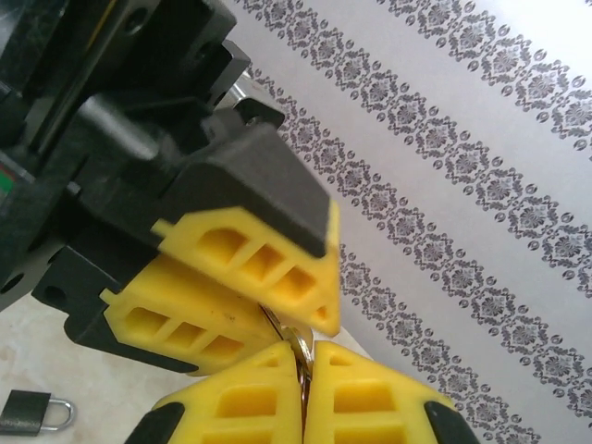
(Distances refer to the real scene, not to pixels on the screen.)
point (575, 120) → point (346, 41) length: 36 centimeters
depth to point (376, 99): 60 centimeters
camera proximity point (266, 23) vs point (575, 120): point (575, 120)
